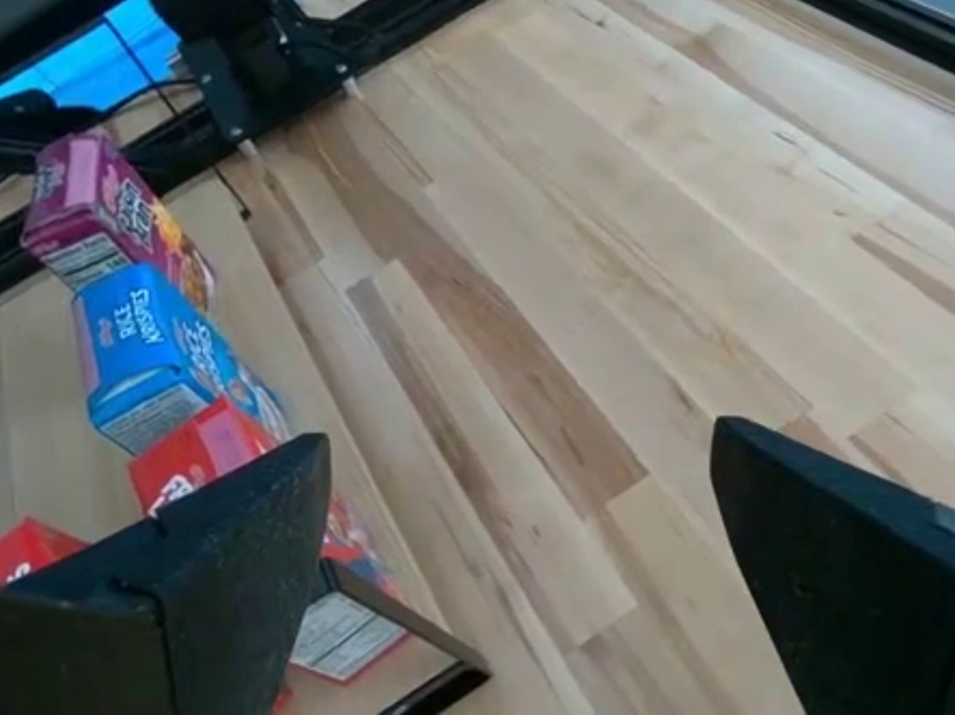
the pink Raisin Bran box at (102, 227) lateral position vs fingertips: 18.9 cm to the left
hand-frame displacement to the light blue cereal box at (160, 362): 12.4 cm to the left, then 5.1 cm down, then 15.0 cm forward
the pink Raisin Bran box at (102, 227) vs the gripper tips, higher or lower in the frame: higher
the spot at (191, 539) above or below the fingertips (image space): below
